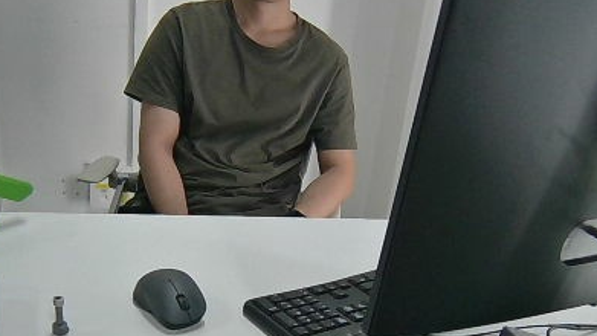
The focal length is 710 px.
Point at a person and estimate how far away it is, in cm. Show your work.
Position in the image: (243, 106)
Edges: (139, 58), (347, 62)
Span in the image = sqrt((347 - 139)**2 + (62 - 58)**2) = 208 px
True span ~ 45.9 cm
Distance = focal length * true span / span in the image = 710 * 45.9 / 208 = 156.7 cm
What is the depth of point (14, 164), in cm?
219.2
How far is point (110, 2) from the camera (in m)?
2.06
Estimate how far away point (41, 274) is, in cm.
86.3
